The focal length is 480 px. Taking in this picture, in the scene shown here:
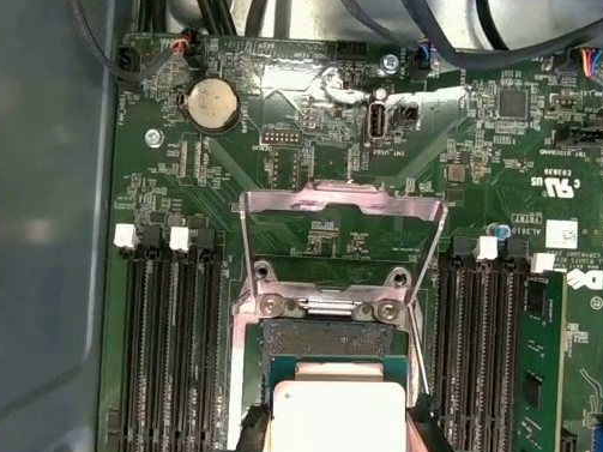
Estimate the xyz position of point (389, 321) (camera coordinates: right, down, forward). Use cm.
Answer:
(3.5, 3.8, 18.8)

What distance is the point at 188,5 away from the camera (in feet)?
0.699

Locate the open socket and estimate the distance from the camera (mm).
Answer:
(327, 338), 183 mm

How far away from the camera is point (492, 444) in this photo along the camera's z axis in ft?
0.620

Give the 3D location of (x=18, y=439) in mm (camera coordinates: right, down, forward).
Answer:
(-86, 65, 144)

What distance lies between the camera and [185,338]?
19.1 cm

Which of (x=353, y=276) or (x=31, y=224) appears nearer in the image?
(x=31, y=224)

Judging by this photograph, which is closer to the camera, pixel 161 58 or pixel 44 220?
pixel 44 220

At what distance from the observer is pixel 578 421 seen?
0.192 metres

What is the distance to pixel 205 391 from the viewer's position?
0.192m

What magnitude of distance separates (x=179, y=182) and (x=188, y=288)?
0.141ft

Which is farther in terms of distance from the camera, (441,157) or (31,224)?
(441,157)

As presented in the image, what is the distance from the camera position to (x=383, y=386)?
150 mm

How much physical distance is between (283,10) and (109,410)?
7.30 inches

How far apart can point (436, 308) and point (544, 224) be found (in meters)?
0.057

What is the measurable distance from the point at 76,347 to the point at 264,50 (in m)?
0.137

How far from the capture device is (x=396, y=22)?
0.210 metres

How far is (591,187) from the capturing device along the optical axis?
19.4 centimetres

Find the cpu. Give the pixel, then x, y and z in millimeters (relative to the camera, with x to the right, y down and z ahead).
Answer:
[336, 428], at (11, 64, 149)
